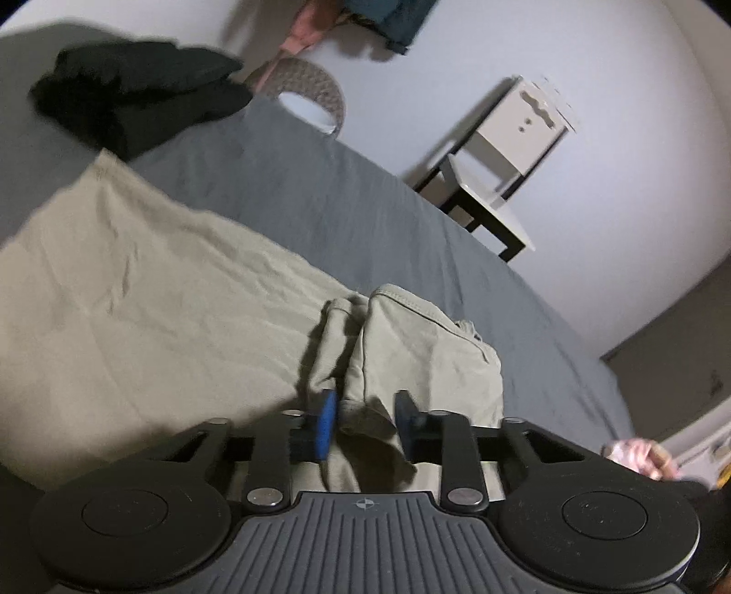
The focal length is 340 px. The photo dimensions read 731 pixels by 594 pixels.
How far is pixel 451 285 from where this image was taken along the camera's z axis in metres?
0.333

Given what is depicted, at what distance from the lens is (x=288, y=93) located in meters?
1.035

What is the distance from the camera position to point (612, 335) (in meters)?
2.137

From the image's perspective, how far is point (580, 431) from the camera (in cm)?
35.0

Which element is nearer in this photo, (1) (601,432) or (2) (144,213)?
(2) (144,213)

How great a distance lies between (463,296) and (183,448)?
0.304 metres

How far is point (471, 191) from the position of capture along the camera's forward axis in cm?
108.0

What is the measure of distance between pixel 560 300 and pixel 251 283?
7.294ft

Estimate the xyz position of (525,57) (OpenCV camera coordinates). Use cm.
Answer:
(70.8, -115.4, 104.8)

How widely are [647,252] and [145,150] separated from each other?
2472 millimetres

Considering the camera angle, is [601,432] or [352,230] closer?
[352,230]

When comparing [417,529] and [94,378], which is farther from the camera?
[94,378]

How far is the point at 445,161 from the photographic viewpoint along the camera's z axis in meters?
1.313

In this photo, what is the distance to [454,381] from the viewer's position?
188mm

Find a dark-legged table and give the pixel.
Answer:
[494,201]

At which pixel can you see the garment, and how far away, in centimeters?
(137, 297), 12.9 centimeters

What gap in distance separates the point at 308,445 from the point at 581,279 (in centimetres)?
222.1

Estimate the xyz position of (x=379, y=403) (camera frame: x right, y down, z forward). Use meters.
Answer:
(0.007, 0.038, 0.150)

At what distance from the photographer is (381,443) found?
0.505 ft
